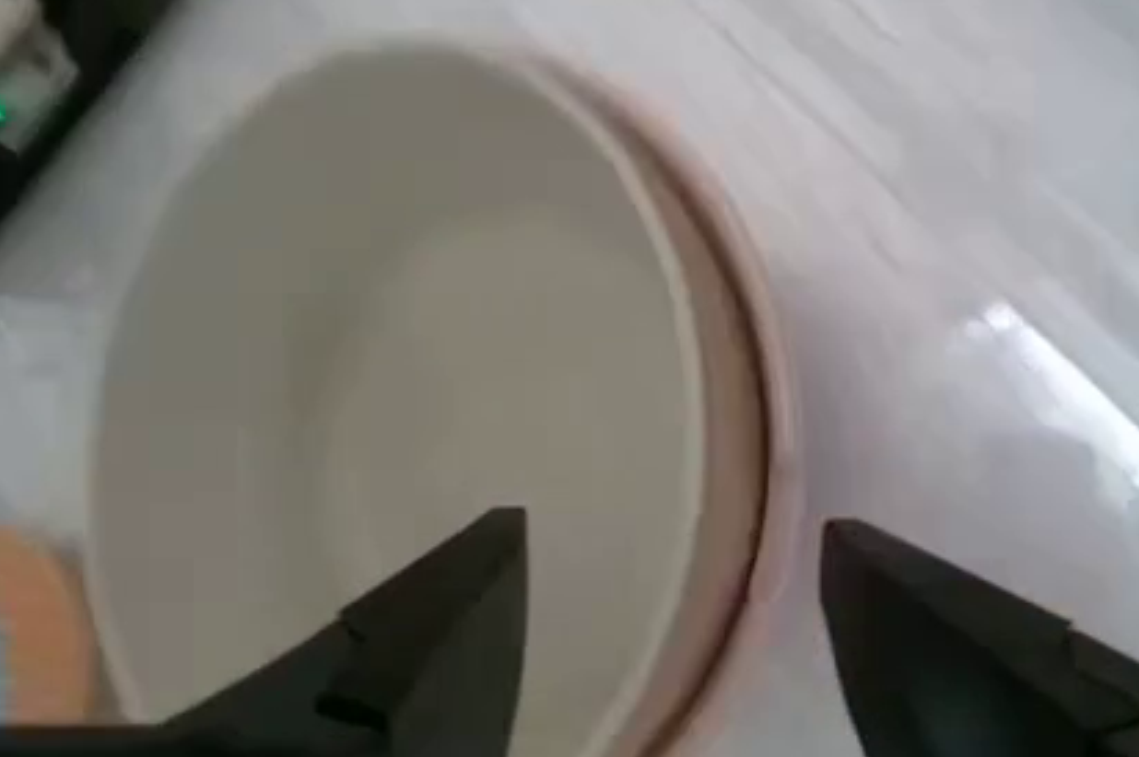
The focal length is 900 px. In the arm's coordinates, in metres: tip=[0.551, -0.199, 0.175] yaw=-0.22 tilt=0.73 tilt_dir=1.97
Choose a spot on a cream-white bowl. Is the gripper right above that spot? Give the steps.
Cream-white bowl: pixel (429, 341)
Spot straight below the gripper: (886, 570)
Error right in the image ≈ -0.129 m
Error up in the image ≈ 0.072 m
Image right, in the arm's axes = (cos(yaw), sin(yaw)) = (cos(-0.22), sin(-0.22)) = (0.976, -0.218)
Image up, in the arm's axes = (-sin(yaw), cos(yaw)) = (0.218, 0.976)
Move = error right × image right + error up × image up = -0.129 × (0.976, -0.218) + 0.072 × (0.218, 0.976) = (-0.110, 0.098) m
New position = tip + move = (0.551, -0.199) + (-0.110, 0.098) = (0.441, -0.101) m
Length of the move = √((-0.110)² + 0.098²) = 0.147 m
Lined up (within 0.02 m)? 0.147 ≥ 0.02, so no
